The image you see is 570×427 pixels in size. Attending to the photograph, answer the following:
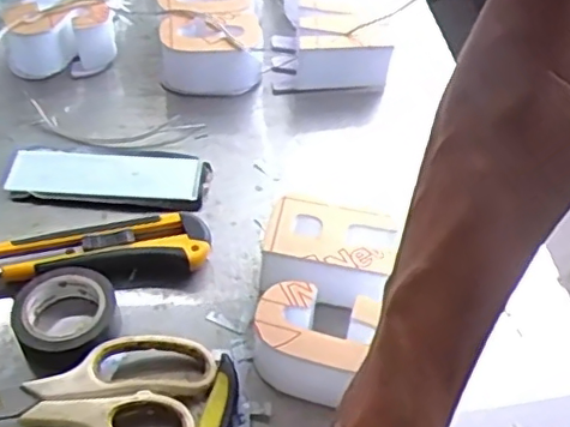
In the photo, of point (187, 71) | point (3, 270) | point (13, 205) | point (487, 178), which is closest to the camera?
point (487, 178)

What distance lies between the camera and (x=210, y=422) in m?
0.384

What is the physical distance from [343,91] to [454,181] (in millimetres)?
352

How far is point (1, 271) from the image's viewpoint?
441 mm

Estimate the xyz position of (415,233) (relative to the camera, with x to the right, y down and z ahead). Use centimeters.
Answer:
(5.2, 0.8, 27.8)

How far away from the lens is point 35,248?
17.70 inches

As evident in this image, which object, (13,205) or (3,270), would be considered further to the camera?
(13,205)

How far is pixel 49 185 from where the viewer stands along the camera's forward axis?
0.502 metres

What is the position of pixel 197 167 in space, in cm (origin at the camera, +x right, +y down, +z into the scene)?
(-6.6, -3.5, 52.5)

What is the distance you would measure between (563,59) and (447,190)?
0.072 meters

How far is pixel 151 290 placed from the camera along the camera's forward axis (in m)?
0.457

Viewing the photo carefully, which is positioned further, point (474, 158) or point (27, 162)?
point (27, 162)

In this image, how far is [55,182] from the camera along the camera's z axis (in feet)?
1.651

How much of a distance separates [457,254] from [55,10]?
45.6 centimetres

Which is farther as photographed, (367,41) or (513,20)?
(367,41)

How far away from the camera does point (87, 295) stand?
441 millimetres

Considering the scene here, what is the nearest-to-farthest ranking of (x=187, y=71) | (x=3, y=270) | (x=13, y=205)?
1. (x=3, y=270)
2. (x=13, y=205)
3. (x=187, y=71)

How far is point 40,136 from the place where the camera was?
54.3 cm

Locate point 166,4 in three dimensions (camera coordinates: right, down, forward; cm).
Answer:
(-10.6, -18.7, 62.0)

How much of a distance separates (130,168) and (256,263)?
12.3 centimetres

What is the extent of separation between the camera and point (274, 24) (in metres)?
0.700

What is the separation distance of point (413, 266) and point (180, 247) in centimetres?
22.2
